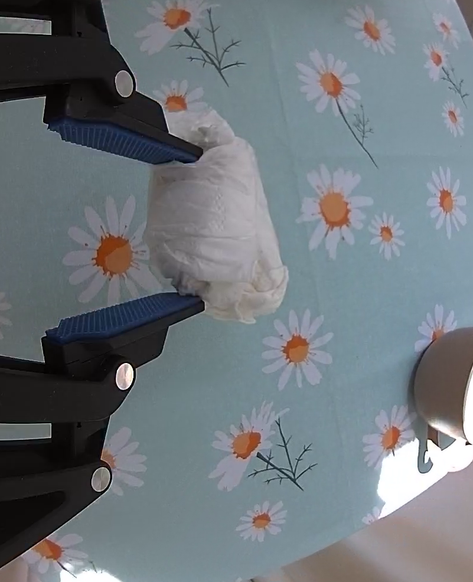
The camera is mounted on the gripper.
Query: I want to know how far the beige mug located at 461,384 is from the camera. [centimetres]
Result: 22.4 cm.
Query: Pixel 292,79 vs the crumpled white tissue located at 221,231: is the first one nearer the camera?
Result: No.
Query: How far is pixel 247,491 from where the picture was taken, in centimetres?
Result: 23.7 cm.
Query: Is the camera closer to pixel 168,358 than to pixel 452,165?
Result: Yes.
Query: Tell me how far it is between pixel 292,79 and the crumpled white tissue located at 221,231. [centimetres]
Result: 19.3 cm.
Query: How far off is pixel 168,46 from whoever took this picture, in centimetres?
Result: 20.5 cm.
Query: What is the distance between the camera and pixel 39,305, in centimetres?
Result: 19.0 cm.
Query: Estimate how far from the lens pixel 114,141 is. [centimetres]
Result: 8.5 cm.
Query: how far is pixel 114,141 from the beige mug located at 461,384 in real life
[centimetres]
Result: 26.2 cm.
